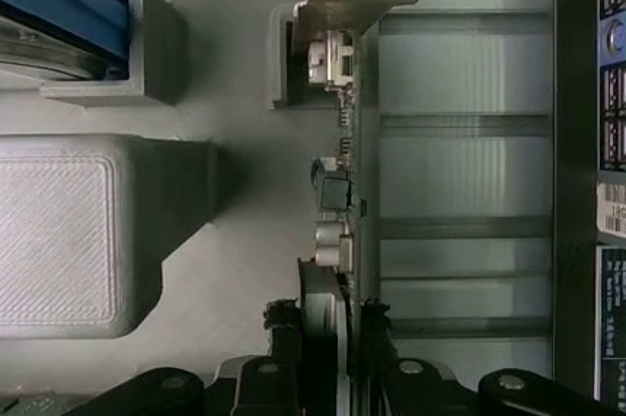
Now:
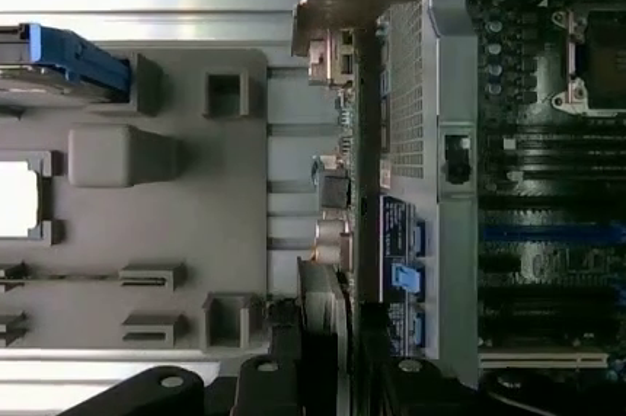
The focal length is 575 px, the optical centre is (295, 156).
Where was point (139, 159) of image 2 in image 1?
[161, 230]
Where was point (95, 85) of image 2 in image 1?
[49, 35]
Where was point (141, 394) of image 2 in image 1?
on the gripper
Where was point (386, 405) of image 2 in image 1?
on the gripper
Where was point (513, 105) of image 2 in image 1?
out of view
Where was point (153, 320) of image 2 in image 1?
out of view
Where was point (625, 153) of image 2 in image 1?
out of view
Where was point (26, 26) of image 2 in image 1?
out of view
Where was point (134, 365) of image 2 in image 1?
out of view
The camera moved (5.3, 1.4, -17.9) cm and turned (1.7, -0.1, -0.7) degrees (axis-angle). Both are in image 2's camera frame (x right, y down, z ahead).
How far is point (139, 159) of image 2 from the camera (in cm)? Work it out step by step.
In image 1: (161, 230)
Lens distortion: small
With the camera's turn undone = (161, 230) rotated by (-1.7, 0.1, 0.7) degrees = (160, 246)
Shift in y = 246 - 159 = 87 px
Pixels from centre = 246 - 156 = 90 px
Depth = (focal length * move down - pixels from centre * move ahead) / shift = (575 * 1.4 - 90 * (-17.9)) / 87 = (805 - (-1611)) / 87 = 2416 / 87 = 27.8 cm
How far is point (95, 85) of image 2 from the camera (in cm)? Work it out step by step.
In image 1: (49, 35)
Lens distortion: small
With the camera's turn undone = (49, 35) rotated by (-1.7, 0.1, 0.7) degrees = (53, 50)
Shift in x = 53 - 95 = -42 px
Pixels from centre = 53 - 295 = -242 px
Depth = (focal length * move right - pixels from centre * move ahead) / shift = (575 * 5.3 - (-242) * (-17.9)) / (-42) = (3047.5 - 4331.8) / (-42) = -1284.3 / (-42) = 30.6 cm
